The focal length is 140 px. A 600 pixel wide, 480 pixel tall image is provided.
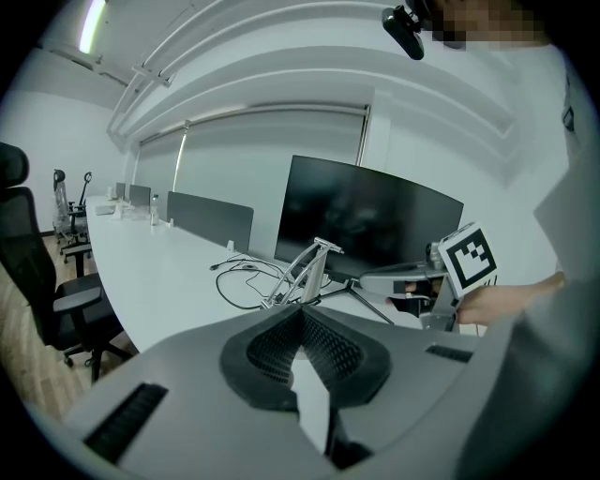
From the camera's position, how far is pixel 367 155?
1.837ft

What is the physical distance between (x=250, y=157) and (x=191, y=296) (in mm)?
964

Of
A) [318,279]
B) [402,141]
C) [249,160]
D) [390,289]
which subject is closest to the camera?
[390,289]

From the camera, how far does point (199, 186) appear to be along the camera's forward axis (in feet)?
3.661

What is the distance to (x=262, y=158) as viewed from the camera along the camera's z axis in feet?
2.959

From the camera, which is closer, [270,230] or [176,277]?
[176,277]

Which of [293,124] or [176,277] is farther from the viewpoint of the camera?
[293,124]

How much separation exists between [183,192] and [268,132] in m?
1.105

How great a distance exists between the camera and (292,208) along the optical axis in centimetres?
45.6

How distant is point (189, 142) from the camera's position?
1111mm

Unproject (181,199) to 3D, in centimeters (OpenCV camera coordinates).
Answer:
(-82.4, -27.7, 79.5)

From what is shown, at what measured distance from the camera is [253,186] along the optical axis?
0.948 meters

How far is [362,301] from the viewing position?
19.38 inches

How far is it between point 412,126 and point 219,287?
3.648 ft

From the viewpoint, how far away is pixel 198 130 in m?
1.059

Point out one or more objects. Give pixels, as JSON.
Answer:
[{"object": "lamp", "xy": [306, 272]}]

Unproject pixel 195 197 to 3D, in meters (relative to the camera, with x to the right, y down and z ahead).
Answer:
(-0.657, -0.262, 0.753)

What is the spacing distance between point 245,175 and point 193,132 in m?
1.006
